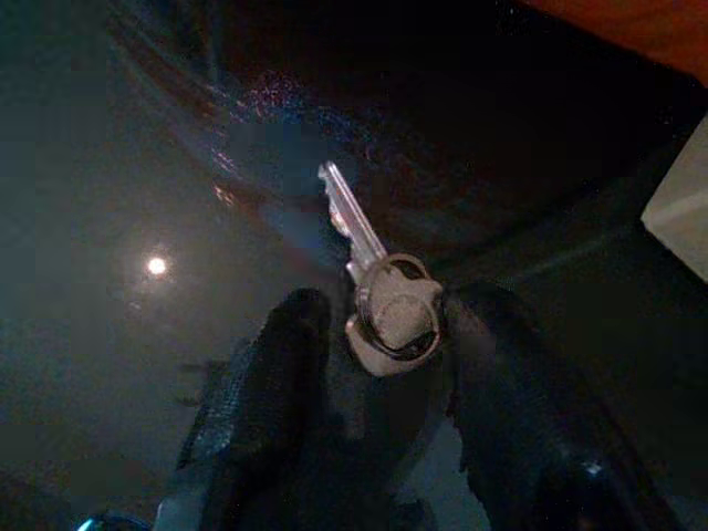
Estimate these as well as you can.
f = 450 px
1. How distant is the spot at (x=341, y=261) from the spot at (x=362, y=292), in centimeters? Leave out the unit.
1.4
2. How distant is the spot at (x=248, y=310) from the spot at (x=377, y=350), in centimeters? Leave out the unit.
3.4
3. How distant is the spot at (x=481, y=360) from the spot at (x=87, y=190), in centimeters? Leave out the unit.
10.7
4. How much distance separates the camera from the spot at (x=341, y=261), in centimeters? Leave out the unit.
11.7
5. Given 8 cm, is the spot at (x=377, y=350) nearer the camera than that?
No
6. How far off is the spot at (x=534, y=413) from whoever took this picture, in centimeters? Leave out the unit.
6.1
